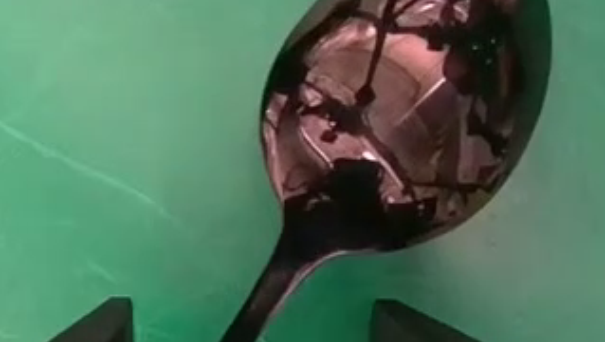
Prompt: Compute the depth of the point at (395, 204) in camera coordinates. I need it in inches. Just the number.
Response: 3.7

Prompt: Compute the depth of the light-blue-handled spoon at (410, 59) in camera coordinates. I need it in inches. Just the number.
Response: 3.8

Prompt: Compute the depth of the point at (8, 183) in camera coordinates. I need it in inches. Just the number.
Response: 4.4

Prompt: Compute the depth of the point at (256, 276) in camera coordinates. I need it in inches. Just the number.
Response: 4.4

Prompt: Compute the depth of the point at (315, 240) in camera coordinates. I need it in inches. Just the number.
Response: 3.7

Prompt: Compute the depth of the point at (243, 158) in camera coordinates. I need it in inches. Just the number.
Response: 4.5

